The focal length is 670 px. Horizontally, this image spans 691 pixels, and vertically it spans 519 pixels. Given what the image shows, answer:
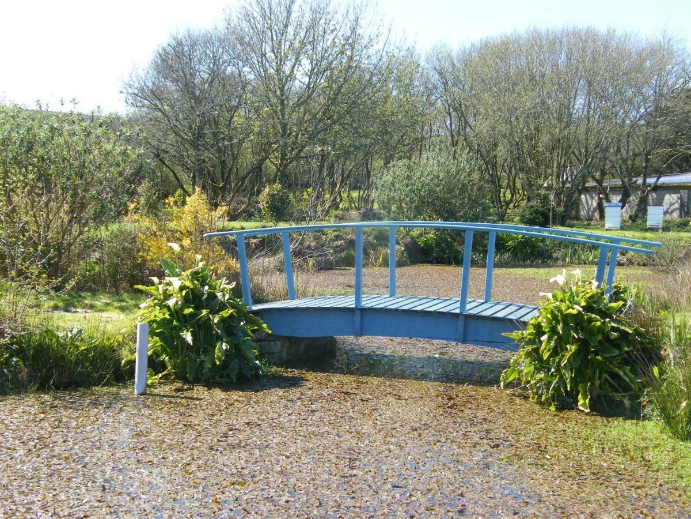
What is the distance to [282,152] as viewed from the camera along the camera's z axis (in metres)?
19.3

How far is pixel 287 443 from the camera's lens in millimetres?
4809

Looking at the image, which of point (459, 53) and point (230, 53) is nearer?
point (230, 53)

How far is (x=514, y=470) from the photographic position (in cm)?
432

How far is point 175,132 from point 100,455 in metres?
14.3

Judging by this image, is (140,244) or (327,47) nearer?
(140,244)

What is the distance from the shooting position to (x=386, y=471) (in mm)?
4293

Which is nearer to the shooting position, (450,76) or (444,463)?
(444,463)

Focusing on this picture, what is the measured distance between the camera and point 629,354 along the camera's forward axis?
5.49m

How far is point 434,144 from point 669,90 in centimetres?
889

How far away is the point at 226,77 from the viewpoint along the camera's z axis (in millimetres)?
18078

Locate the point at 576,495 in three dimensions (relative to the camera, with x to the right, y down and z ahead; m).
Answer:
(1.35, 1.38, 3.92)

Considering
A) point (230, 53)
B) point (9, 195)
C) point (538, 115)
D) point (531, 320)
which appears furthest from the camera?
point (538, 115)

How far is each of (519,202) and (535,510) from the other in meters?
24.2

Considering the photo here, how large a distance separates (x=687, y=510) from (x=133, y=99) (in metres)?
16.8

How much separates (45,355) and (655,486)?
5081 mm

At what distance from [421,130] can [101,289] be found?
1876 centimetres

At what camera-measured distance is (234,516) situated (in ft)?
12.0

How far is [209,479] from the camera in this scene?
4148mm

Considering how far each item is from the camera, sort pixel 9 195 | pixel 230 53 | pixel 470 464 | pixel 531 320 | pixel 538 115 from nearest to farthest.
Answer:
pixel 470 464 < pixel 531 320 < pixel 9 195 < pixel 230 53 < pixel 538 115

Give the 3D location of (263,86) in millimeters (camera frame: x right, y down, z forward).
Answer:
(-2269, -4784, 18500)

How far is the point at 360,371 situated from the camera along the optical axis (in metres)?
7.30

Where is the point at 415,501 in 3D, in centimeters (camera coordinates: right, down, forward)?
(40, 139, 383)
